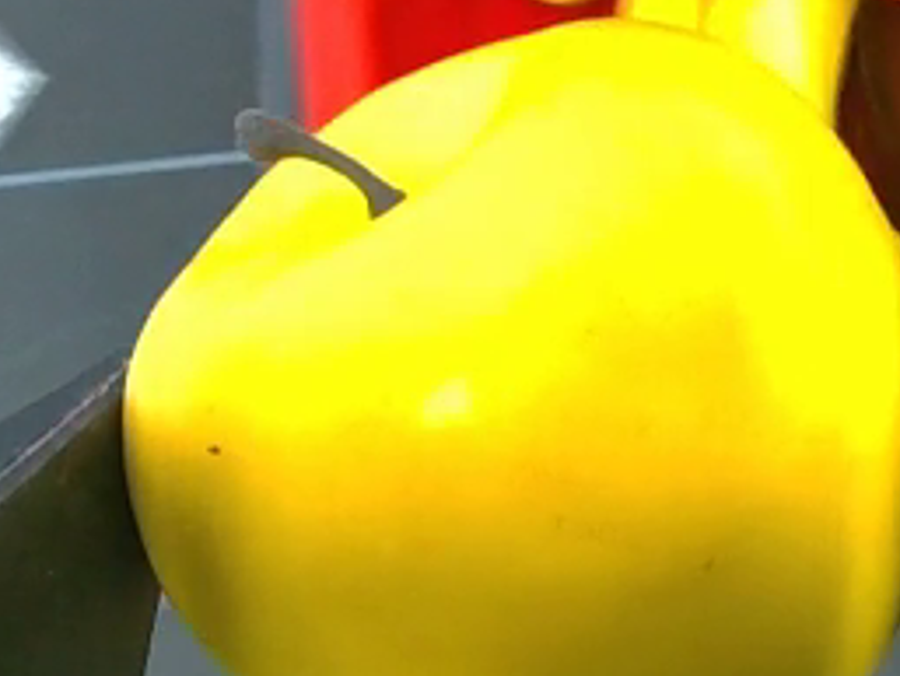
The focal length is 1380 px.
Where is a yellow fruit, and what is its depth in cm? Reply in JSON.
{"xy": [530, 474], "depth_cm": 10.5}
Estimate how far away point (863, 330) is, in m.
0.12
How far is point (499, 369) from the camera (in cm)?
10.6
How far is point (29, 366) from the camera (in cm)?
35.0
